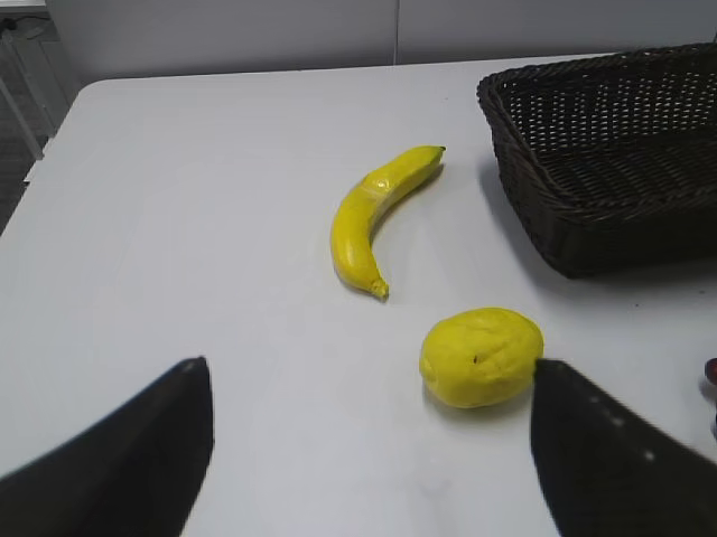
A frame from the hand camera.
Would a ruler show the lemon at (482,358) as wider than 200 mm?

No.

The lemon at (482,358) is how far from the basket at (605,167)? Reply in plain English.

The Euclidean distance from the basket at (605,167) to the lemon at (482,358) measures 297 mm.

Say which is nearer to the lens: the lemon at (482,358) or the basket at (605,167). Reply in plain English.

Of the lemon at (482,358) and the basket at (605,167), the one in front from the camera's view is the lemon.

